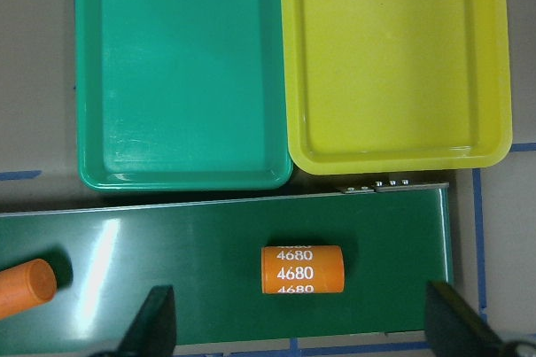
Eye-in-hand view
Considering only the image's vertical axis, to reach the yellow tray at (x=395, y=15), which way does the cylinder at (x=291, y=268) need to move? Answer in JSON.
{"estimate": "up"}
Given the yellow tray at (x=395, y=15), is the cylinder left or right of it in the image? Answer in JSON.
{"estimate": "left"}
